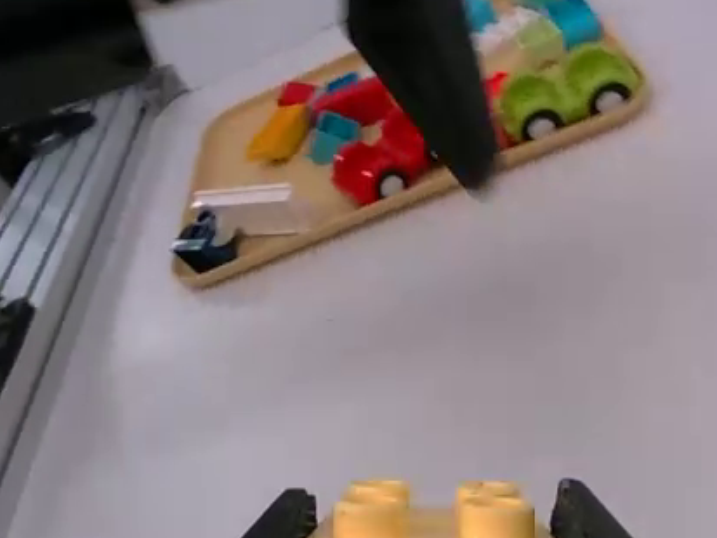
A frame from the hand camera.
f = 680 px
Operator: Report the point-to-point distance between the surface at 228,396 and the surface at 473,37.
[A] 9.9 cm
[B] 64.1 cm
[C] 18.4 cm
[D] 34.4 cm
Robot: [D] 34.4 cm
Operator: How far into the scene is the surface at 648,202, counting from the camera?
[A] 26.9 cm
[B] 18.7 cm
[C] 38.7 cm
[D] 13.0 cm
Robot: [C] 38.7 cm
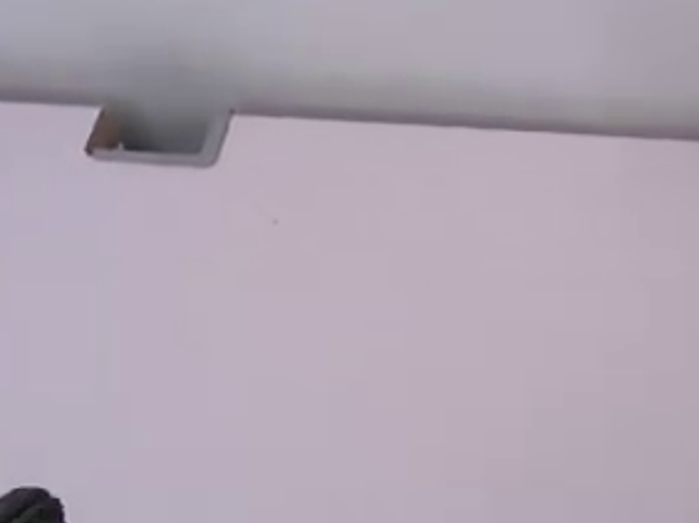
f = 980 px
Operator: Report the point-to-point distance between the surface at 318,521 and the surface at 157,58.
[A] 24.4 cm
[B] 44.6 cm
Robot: [A] 24.4 cm
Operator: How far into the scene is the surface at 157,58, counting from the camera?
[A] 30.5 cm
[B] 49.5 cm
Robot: [B] 49.5 cm
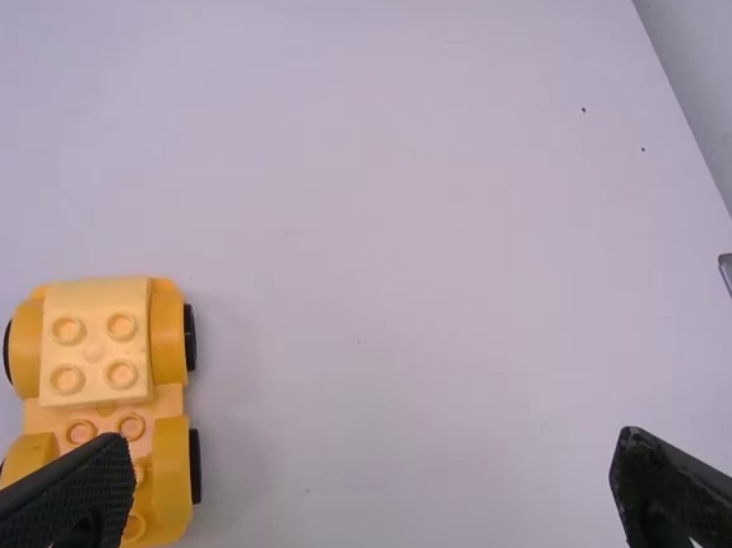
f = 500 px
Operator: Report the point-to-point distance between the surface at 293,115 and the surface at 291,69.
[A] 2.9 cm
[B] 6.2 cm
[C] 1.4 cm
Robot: [A] 2.9 cm
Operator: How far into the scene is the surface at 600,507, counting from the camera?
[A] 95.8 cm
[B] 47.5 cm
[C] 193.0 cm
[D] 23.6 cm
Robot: [D] 23.6 cm
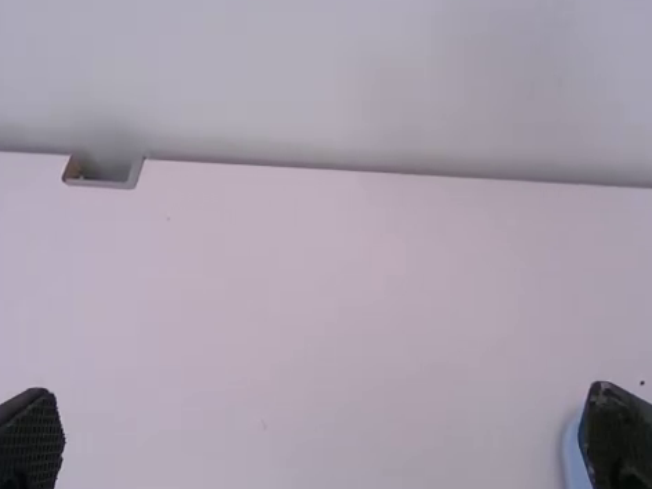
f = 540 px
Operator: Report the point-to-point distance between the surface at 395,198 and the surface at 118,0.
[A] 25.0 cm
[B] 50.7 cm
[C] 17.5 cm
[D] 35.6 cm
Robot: [A] 25.0 cm
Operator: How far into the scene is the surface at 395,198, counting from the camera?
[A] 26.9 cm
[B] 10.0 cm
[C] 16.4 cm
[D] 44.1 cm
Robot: [D] 44.1 cm
